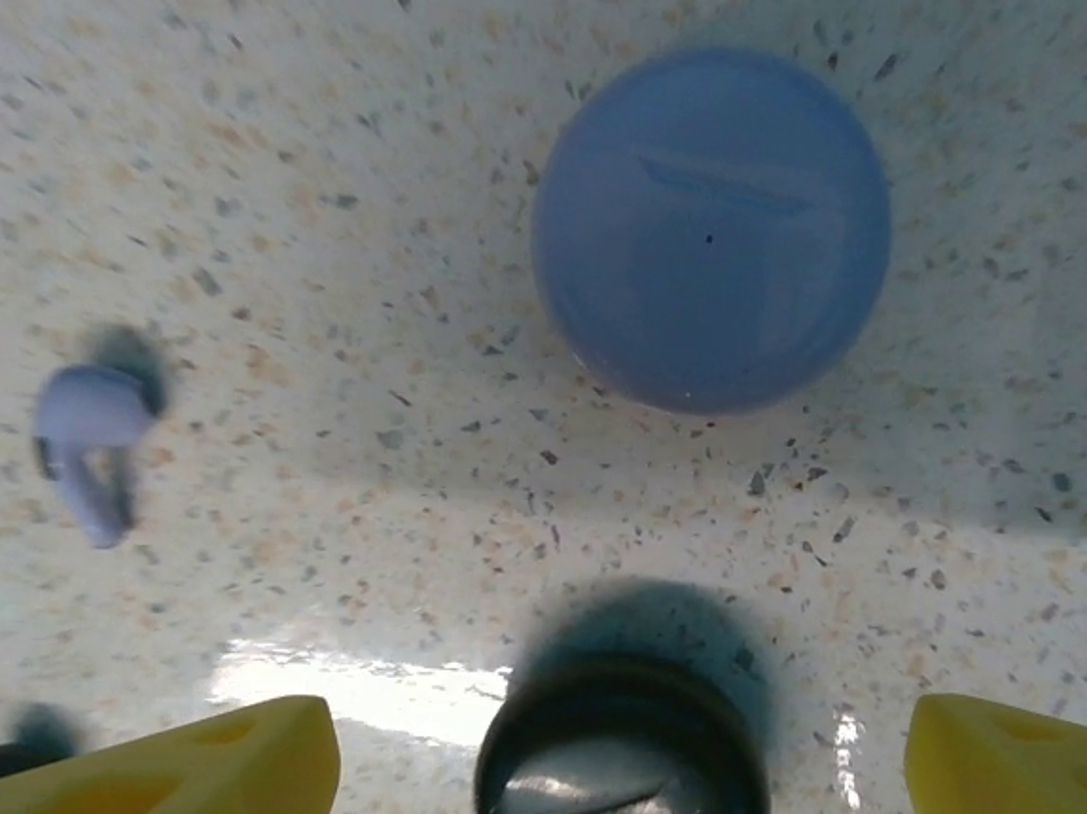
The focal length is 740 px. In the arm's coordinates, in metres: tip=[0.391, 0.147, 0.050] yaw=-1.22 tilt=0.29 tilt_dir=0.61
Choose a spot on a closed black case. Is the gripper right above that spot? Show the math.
Closed black case: pixel (622, 790)
Spot straight below the gripper: (635, 618)
Gap right in the image ≈ 0.000 m
Gap up in the image ≈ -0.021 m
Image right, in the arm's axes = (cos(yaw), sin(yaw)) = (cos(-1.22), sin(-1.22)) = (0.344, -0.939)
Image up, in the arm's axes = (-sin(yaw), cos(yaw)) = (0.939, 0.344)
Move = gap right × image right + gap up × image up = 0.000 × (0.344, -0.939) + (-0.021) × (0.939, 0.344) = (-0.020, -0.007) m
New position = tip + move = (0.391, 0.147) + (-0.020, -0.007) = (0.371, 0.140) m
Length of the move = √((-0.020)² + (-0.007)²) = 0.021 m
Lined up (within 0.02 m)? 0.021 ≥ 0.02, so no
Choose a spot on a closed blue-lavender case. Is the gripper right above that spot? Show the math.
Closed blue-lavender case: pixel (711, 226)
Spot straight below the gripper: (635, 618)
Gap right in the image ≈ 0.012 m
Gap up in the image ≈ 0.063 m
Image right, in the arm's axes = (cos(yaw), sin(yaw)) = (cos(-1.22), sin(-1.22)) = (0.344, -0.939)
Image up, in the arm's axes = (-sin(yaw), cos(yaw)) = (0.939, 0.344)
Move = gap right × image right + gap up × image up = 0.012 × (0.344, -0.939) + 0.063 × (0.939, 0.344) = (0.063, 0.010) m
New position = tip + move = (0.391, 0.147) + (0.063, 0.010) = (0.454, 0.157) m
Length of the move = √(0.063² + 0.010²) = 0.064 m
Lined up (within 0.02 m)? 0.064 ≥ 0.02, so no
